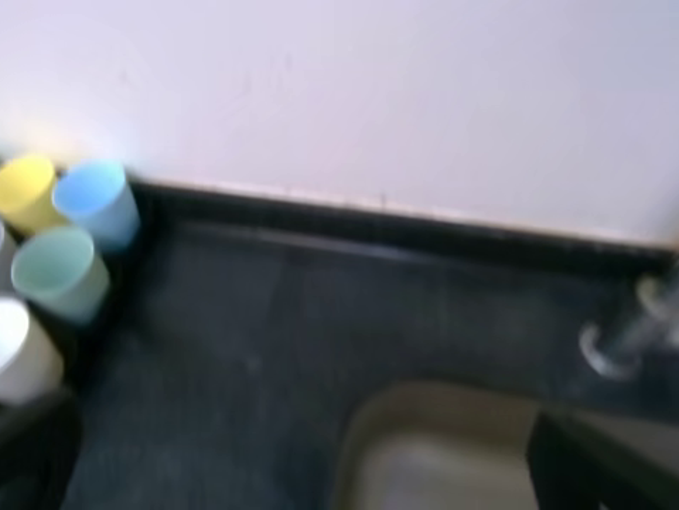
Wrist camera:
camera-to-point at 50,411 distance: 83 millimetres
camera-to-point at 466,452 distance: 393 millimetres
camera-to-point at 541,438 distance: 96 millimetres
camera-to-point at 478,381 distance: 425 millimetres
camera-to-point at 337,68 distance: 366 millimetres
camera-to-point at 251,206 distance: 495 millimetres
